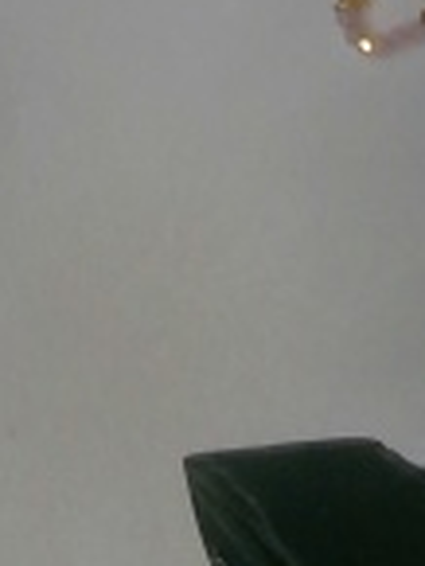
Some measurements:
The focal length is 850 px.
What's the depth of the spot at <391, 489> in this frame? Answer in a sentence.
It's about 8.1 centimeters away.
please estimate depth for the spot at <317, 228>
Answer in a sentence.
It's 18.8 centimeters away.
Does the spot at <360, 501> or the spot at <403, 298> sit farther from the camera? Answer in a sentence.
The spot at <403, 298> is further.
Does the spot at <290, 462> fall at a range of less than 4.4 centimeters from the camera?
No.
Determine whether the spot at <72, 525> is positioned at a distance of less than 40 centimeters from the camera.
Yes.
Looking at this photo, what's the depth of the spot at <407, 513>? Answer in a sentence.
It's 7.8 centimeters away.
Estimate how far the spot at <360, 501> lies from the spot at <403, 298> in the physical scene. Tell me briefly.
Roughly 10.0 centimeters.
